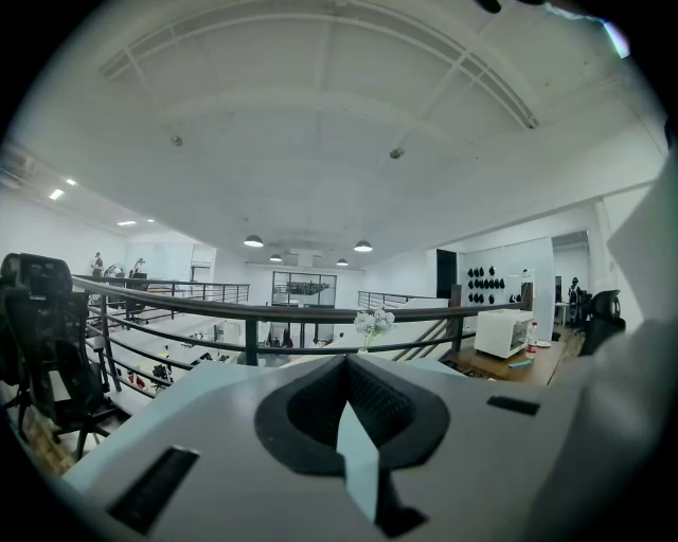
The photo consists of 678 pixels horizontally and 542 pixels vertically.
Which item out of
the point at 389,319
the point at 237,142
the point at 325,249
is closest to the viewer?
the point at 389,319

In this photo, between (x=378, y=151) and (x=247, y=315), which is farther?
(x=378, y=151)

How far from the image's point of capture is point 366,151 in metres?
2.305

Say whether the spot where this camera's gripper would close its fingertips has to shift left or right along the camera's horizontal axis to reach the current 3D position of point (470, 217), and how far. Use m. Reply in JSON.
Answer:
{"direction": "right", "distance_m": 2.188}

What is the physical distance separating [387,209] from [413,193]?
80.7cm

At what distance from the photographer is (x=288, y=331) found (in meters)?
6.561

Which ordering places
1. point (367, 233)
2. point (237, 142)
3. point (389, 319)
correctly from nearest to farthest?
point (389, 319) → point (237, 142) → point (367, 233)

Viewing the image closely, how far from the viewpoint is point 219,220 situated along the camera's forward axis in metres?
3.751

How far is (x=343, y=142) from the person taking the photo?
7.047ft

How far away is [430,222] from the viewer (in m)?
3.076

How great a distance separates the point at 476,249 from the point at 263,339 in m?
8.216

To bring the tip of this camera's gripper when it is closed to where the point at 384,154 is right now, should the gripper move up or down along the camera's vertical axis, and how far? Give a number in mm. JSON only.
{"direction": "up", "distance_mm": 2082}

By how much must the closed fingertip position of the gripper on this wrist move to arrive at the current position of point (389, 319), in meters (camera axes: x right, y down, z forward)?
(0.181, 0.127, 0.484)

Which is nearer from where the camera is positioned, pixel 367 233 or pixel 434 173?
pixel 434 173

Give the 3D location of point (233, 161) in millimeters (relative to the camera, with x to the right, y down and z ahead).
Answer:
(-1966, -2057, 2268)

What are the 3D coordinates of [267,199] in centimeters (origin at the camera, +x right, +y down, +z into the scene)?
(-175.5, -176.9, 345.9)

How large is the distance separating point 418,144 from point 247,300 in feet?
24.324

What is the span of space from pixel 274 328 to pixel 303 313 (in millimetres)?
6954

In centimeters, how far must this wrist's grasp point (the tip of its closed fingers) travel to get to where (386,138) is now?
295.2

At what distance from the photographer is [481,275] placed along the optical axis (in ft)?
11.197

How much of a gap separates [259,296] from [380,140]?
21.991 ft

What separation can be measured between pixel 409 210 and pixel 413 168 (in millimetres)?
1197

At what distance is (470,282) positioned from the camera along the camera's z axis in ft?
12.144

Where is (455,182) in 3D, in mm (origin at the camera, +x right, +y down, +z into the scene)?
(2118, -1678, 2364)

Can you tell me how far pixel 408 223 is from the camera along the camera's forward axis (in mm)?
3714

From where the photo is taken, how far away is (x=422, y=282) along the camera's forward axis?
396.7 cm

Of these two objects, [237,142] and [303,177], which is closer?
[237,142]
